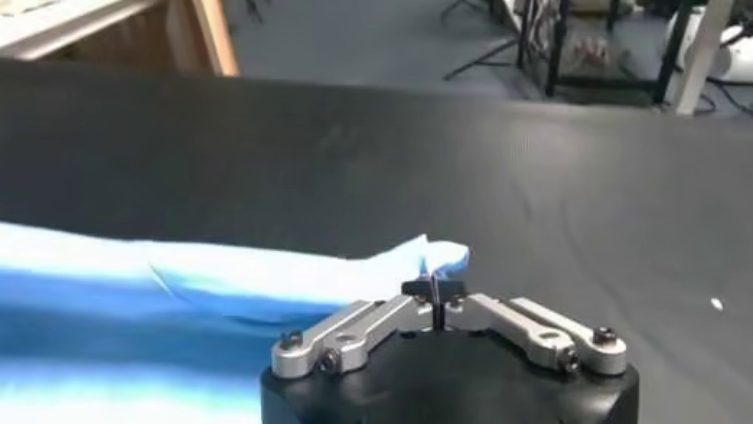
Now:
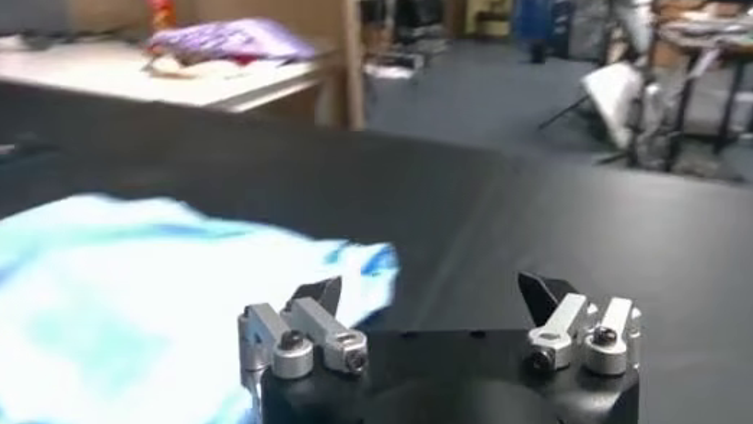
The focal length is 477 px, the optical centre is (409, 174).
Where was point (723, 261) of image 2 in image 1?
[502, 196]
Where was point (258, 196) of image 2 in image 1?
[30, 176]
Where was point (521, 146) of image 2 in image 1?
[422, 38]
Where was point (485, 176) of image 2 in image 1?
[296, 118]
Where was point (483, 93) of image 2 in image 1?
out of view
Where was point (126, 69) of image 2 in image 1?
out of view
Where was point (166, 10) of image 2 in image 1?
out of view
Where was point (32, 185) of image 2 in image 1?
out of view
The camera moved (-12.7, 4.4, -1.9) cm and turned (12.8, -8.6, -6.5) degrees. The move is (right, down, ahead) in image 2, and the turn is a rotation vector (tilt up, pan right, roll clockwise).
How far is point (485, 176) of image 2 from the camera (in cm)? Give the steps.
Same point in image 1: (296, 118)
Lens distortion: small
Corrected for the turn = (296, 118) rotated by (-12.8, 8.6, 6.5) degrees = (371, 217)
Parallax in x = 371 - 485 = -114 px
Pixels from centre = 371 - 409 = -38 px
Depth = (focal length × move right - pixels from centre × move ahead) / parallax = (477 × (-12.7) - (-38) × (-1.9)) / (-114) = (-6057.9 - 72.2) / (-114) = -6130.1 / (-114) = 53.8 cm
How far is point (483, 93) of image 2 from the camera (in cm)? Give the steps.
Same point in image 1: out of view, so can't triangulate
Depth by eye ≈ 430.9 cm
